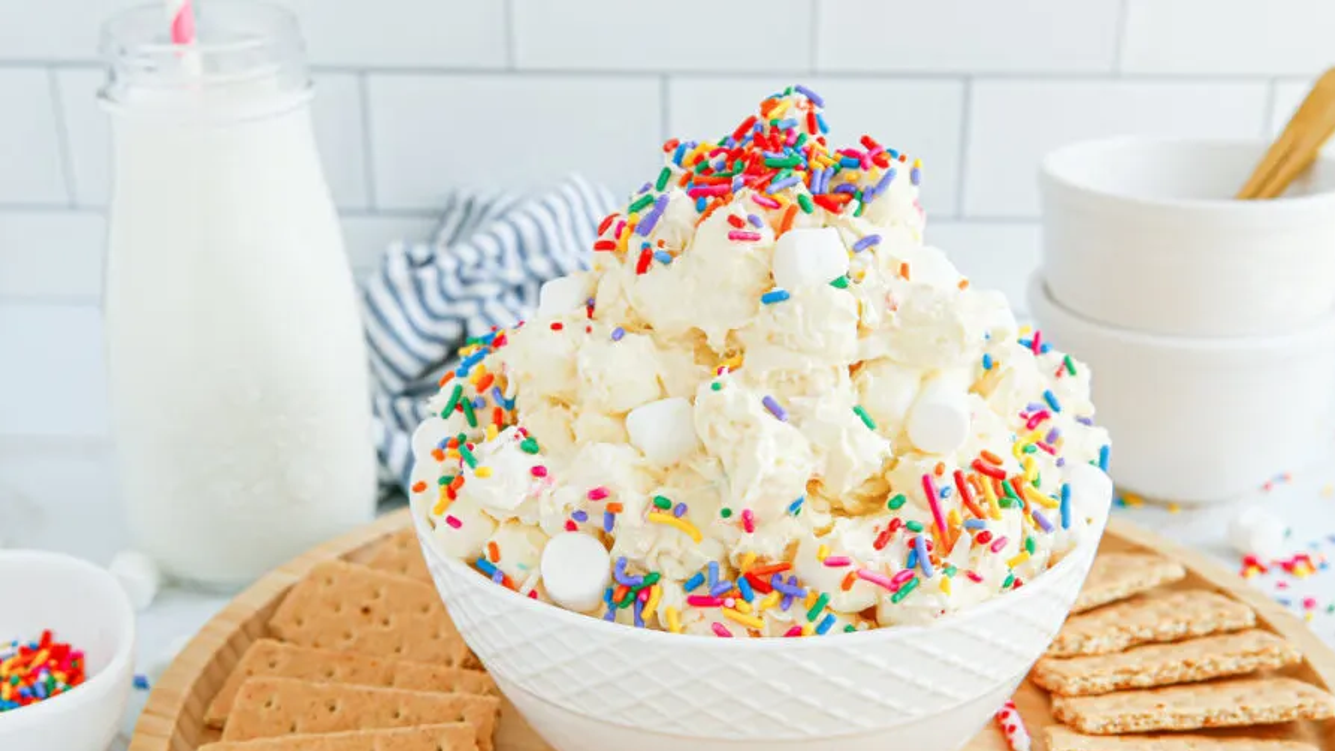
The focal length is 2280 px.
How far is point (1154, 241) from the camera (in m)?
0.607
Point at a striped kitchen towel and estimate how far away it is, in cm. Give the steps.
Pixel: (464, 293)
Edge pixels: (374, 440), (571, 177)
Span in the image = √((571 - 374)² + (440 - 177)²) = 329 px
Actual span ≈ 9.6 cm
Distance = focal length · actual span / span in the image = 2280 · 9.6 / 329 = 66.5 cm
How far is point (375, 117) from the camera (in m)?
0.713
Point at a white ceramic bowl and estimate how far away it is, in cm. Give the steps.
Pixel: (763, 699)
Edge pixels: (512, 699), (1020, 681)
Span in the image = √((1020 - 512)² + (699 - 681)²) = 508 px
Actual span ≈ 9.9 cm
Distance = focal length · actual span / span in the image = 2280 · 9.9 / 508 = 44.4 cm
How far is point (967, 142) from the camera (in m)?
0.725
